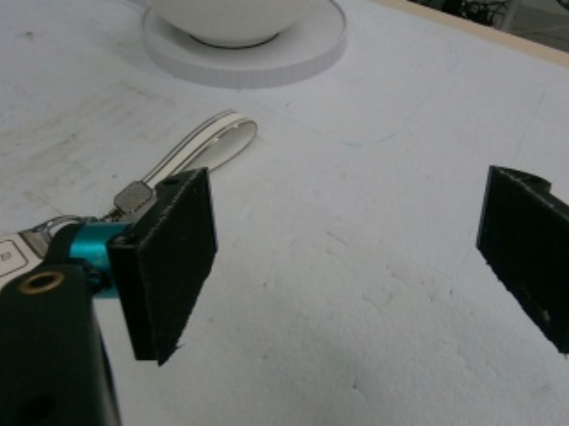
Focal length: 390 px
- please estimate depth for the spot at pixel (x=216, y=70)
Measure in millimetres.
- 274 mm
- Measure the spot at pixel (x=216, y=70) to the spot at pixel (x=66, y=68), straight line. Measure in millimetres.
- 115 mm
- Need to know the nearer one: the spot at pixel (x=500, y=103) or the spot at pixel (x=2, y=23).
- the spot at pixel (x=500, y=103)
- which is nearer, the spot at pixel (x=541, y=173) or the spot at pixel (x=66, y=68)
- the spot at pixel (x=541, y=173)
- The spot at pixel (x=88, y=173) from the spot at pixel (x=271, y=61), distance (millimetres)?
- 143 mm
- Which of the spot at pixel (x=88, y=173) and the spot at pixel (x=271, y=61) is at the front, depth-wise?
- the spot at pixel (x=88, y=173)
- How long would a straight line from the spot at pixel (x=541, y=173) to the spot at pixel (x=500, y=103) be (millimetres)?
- 71 mm
